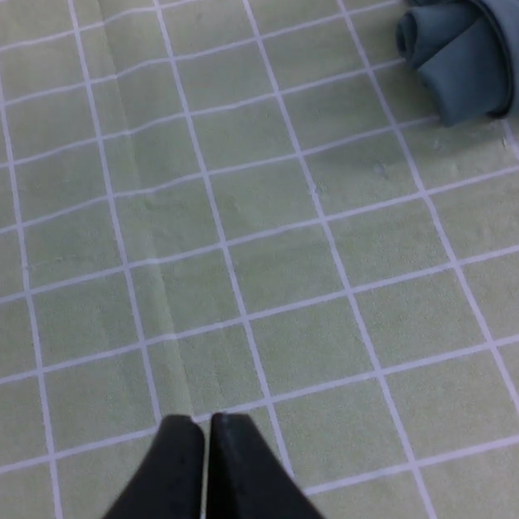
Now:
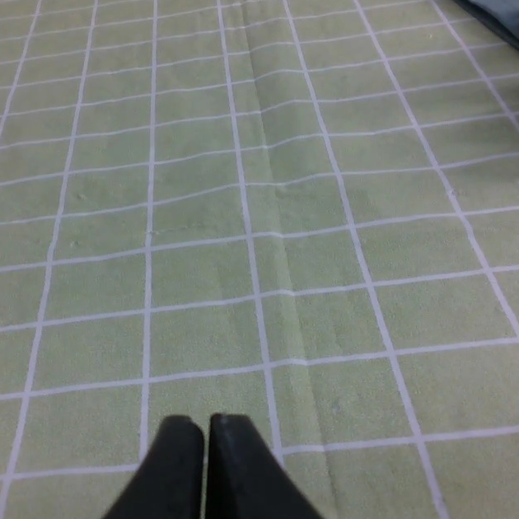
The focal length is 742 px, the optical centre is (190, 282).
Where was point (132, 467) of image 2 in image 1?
out of view
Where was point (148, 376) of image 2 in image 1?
[54, 452]
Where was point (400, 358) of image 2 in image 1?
[276, 406]
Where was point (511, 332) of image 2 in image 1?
[369, 365]
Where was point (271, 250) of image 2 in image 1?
[149, 284]
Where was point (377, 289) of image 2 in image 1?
[252, 324]
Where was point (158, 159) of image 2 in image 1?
[17, 157]
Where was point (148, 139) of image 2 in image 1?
[1, 127]
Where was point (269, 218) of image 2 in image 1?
[143, 239]
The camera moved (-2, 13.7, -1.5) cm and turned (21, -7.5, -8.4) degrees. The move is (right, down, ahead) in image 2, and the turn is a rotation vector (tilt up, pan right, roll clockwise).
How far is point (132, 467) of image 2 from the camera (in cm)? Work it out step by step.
In image 1: out of view, so can't triangulate
Depth ≈ 25.9 cm
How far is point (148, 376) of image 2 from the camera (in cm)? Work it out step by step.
In image 1: (54, 452)
Lens distortion: small
Without the rotation = (54, 452) rotated by (-21, 7.5, 8.4) degrees = (91, 753)
Shift in y = 753 - 376 = 377 px
Pixels from centre = 753 - 282 = 471 px
Depth = (focal length × move down - pixels from centre × move ahead) / shift = (742 × 13.7 - 471 × (-1.5)) / 377 = (10165.4 - (-706.5)) / 377 = 10871.9 / 377 = 28.8 cm
